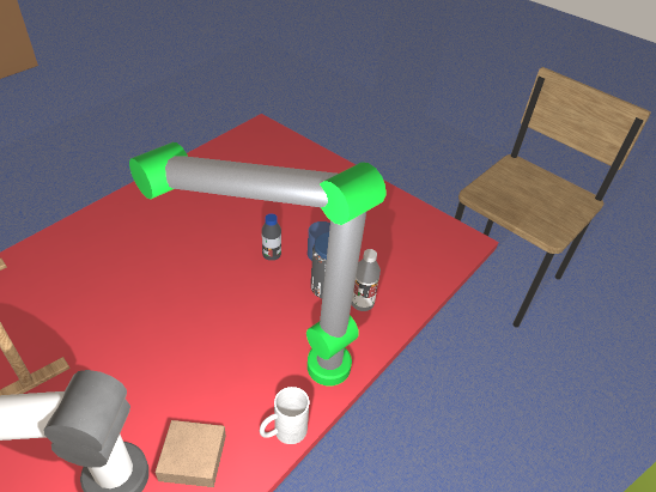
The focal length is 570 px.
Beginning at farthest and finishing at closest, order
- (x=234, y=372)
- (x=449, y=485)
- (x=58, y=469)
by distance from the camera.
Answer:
(x=449, y=485), (x=234, y=372), (x=58, y=469)

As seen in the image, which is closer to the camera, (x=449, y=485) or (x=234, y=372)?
(x=234, y=372)

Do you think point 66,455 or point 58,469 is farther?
point 58,469

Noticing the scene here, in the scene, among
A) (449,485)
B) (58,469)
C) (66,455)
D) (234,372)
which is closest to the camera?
(66,455)

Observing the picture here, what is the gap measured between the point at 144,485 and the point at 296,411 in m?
0.312

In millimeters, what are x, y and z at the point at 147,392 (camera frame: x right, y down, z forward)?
(-376, 305, 1183)

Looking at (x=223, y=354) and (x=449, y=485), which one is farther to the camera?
(x=449, y=485)

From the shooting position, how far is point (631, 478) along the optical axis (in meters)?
1.881

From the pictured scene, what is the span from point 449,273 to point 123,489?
90.4cm

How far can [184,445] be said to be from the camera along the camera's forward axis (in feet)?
3.481

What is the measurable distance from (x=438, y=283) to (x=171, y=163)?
777 mm

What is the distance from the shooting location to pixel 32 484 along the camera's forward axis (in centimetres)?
103.6

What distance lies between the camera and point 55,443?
863mm

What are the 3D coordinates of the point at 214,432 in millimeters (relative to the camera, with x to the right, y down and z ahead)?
(-216, 358, 1083)

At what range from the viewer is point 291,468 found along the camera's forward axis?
43.23 inches

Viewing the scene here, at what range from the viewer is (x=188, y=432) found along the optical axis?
108.0cm

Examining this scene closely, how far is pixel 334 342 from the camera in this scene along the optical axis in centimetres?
112.2

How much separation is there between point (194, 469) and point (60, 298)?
574mm

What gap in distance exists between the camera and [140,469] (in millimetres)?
1031

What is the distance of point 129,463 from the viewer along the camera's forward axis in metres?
1.015

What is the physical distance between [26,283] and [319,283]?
27.67 inches

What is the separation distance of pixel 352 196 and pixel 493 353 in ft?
5.174

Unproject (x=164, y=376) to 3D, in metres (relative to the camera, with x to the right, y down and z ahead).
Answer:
(-0.349, 0.279, 1.212)
